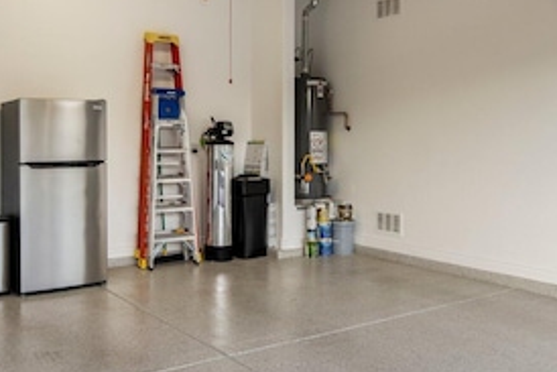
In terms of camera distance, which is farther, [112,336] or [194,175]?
[194,175]

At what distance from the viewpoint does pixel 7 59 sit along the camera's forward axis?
19.5 ft

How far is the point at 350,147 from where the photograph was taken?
294 inches

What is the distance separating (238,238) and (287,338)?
283 cm

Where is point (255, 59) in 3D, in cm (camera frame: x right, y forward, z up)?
(-27, 746, 144)

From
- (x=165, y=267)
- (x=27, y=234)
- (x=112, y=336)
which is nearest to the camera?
(x=112, y=336)

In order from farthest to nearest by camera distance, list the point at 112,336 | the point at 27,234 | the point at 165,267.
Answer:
the point at 165,267 → the point at 27,234 → the point at 112,336

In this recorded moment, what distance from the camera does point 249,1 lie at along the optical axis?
7471 millimetres

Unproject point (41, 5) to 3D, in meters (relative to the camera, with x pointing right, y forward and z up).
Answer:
(-2.24, 6.12, 1.70)

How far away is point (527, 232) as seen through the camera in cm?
572

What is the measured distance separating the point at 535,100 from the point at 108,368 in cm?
411

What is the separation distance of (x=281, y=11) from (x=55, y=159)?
2949mm

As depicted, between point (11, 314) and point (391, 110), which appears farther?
point (391, 110)

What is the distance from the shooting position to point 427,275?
20.7 feet

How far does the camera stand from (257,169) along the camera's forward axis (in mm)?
7270

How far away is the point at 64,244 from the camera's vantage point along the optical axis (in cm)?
557

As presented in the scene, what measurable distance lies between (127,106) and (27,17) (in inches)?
49.4

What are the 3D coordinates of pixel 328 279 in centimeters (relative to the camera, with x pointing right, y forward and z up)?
(46, 610, -88)

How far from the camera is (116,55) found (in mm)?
6588

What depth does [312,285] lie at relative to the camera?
5858mm

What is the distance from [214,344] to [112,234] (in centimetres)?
281

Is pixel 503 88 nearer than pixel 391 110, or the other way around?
pixel 503 88

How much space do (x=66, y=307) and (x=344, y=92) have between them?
4040 millimetres
